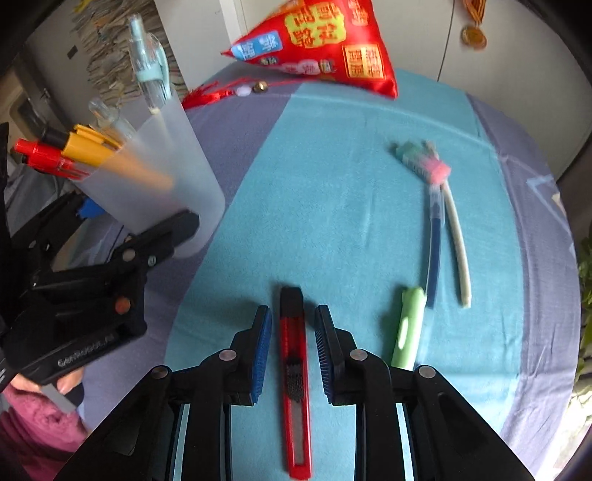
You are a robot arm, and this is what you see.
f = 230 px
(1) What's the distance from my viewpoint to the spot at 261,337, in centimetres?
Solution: ~9.3 centimetres.
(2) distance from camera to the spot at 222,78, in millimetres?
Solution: ~272 millimetres.
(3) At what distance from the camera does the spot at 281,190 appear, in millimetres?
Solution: ~166 millimetres.
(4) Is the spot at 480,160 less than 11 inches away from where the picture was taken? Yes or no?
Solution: Yes.
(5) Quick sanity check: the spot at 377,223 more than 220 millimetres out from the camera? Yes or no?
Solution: No.
